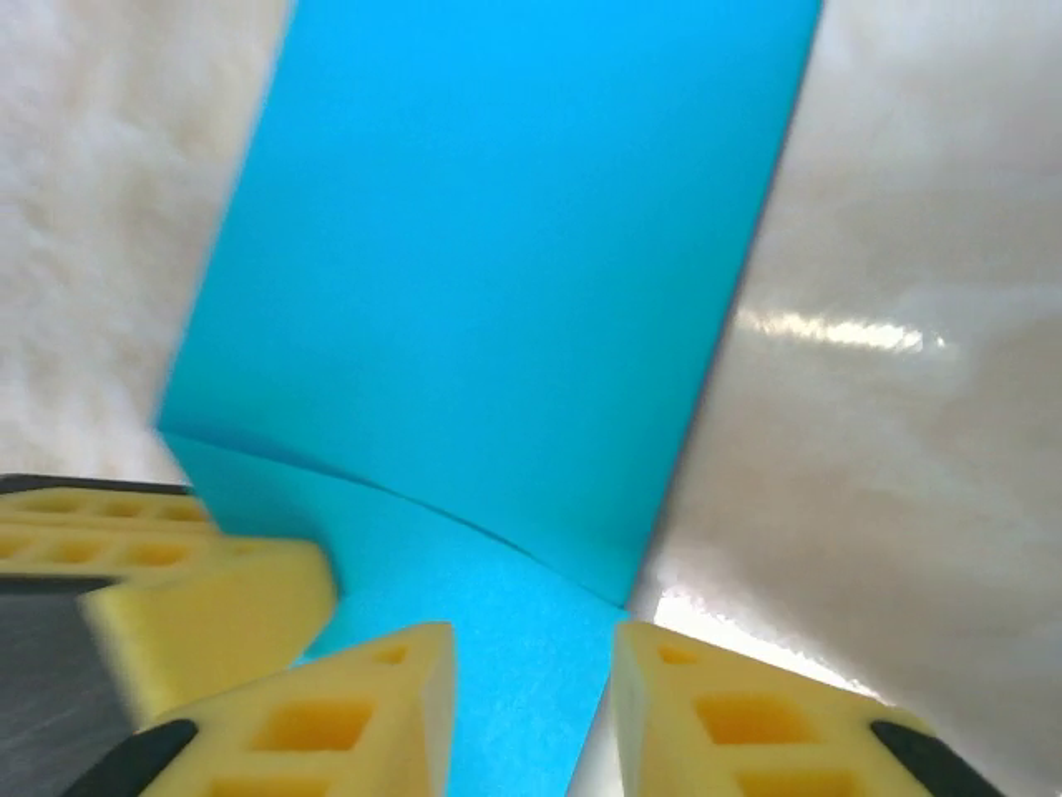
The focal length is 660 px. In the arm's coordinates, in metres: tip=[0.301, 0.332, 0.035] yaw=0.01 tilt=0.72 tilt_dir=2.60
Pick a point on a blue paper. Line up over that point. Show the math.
Blue paper: pixel (533, 630)
Going straight down, the gripper lands at: (623, 595)
Error right in the picture: about -0.017 m
Error up in the picture: about -0.010 m
Picture right, in the arm's axes = (cos(yaw), sin(yaw)) = (cos(0.01), sin(0.01)) = (1.000, 0.010)
Picture up, in the arm's axes = (-sin(yaw), cos(yaw)) = (-0.010, 1.000)
Move = error right * picture right + error up * picture up = -0.017 * (1.000, 0.010) + (-0.010) * (-0.010, 1.000) = (-0.017, -0.010) m
New position = tip + move = (0.301, 0.332) + (-0.017, -0.010) = (0.284, 0.322) m
Length of the move = sqrt((-0.017)^2 + (-0.010)^2) = 0.01972 m
Lined up to begin with (within 0.02 m)? 0.01972 < 0.02, so yes
